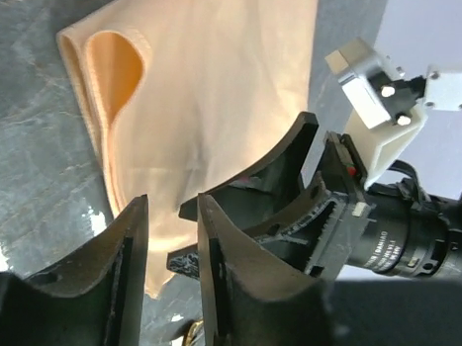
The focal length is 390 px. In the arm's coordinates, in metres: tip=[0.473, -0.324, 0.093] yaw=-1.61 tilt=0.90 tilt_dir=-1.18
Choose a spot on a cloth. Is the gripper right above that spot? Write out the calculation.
Cloth: at (188, 69)
Spot straight below the gripper: (53, 136)
Offset right in the image ≈ 0.101 m
Offset up in the image ≈ 0.009 m
Image right, in the arm's axes = (cos(yaw), sin(yaw)) = (cos(-1.61), sin(-1.61)) = (-0.039, -0.999)
Image up, in the arm's axes = (-sin(yaw), cos(yaw)) = (0.999, -0.039)
Move = offset right * image right + offset up * image up = 0.101 * (-0.039, -0.999) + 0.009 * (0.999, -0.039) = (0.005, -0.101) m
Target = tip + move = (0.473, -0.324) + (0.005, -0.101) = (0.478, -0.425) m
Length of the move = sqrt(0.005^2 + (-0.101)^2) = 0.101 m
Lined up (within 0.02 m)? 0.101 >= 0.02, so no
